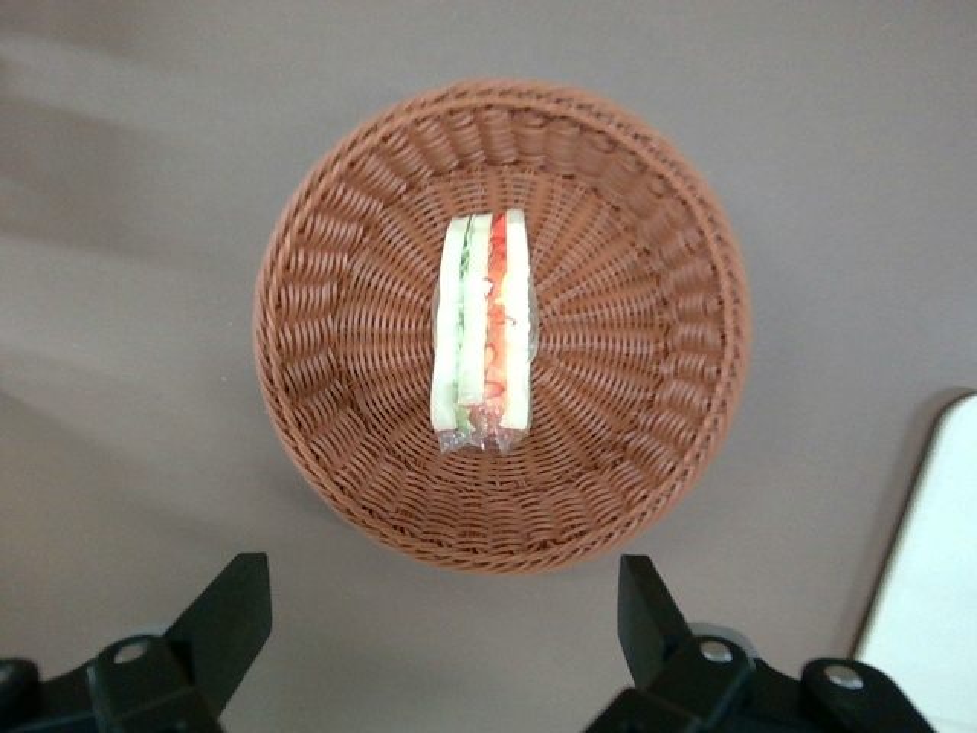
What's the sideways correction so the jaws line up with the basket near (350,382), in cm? Should be 8.2 cm left.
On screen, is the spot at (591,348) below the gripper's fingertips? No.
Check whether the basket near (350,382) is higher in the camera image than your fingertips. Yes.
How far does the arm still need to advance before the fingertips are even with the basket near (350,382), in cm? 23.9 cm ahead.
